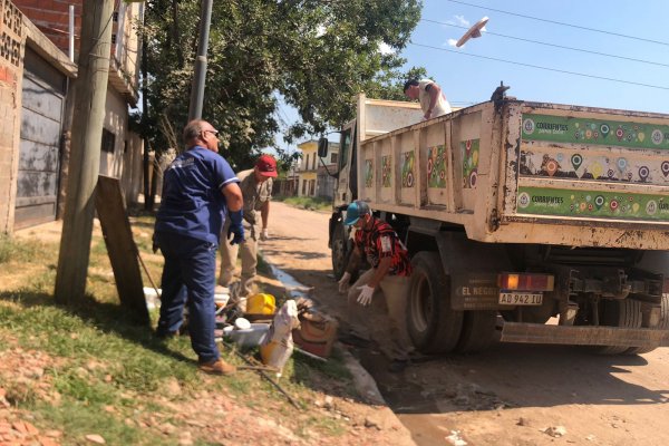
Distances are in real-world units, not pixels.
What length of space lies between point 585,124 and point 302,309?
2882mm

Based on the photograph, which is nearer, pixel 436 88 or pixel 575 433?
pixel 575 433

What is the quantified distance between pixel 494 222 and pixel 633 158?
1.36m

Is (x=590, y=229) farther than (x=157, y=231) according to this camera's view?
Yes

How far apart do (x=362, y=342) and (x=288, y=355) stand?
1.86 m

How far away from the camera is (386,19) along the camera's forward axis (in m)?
17.1

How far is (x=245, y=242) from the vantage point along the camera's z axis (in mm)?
6000

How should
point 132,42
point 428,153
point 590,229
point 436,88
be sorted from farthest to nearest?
point 132,42 → point 436,88 → point 428,153 → point 590,229

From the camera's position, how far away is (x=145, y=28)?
13.7 m

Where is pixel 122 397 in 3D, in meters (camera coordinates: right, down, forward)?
(-1.18, 0.97, 3.18)

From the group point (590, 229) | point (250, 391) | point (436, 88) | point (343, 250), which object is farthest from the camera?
point (343, 250)

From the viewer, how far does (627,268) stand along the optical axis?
538 centimetres

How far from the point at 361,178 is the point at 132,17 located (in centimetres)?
919

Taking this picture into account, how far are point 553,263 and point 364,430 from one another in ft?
7.93

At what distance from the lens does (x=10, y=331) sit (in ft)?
11.5

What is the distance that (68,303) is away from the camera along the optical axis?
4238 millimetres

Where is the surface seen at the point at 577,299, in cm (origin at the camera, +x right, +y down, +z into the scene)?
(222, 70, 521)

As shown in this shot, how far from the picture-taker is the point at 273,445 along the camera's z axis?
3240 millimetres

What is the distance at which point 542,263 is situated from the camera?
5152 mm

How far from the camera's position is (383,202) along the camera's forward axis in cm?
743

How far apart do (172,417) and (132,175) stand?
1894cm

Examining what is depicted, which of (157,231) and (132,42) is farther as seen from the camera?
(132,42)

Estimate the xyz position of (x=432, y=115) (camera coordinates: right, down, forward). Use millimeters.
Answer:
(1227, -1354, 7172)
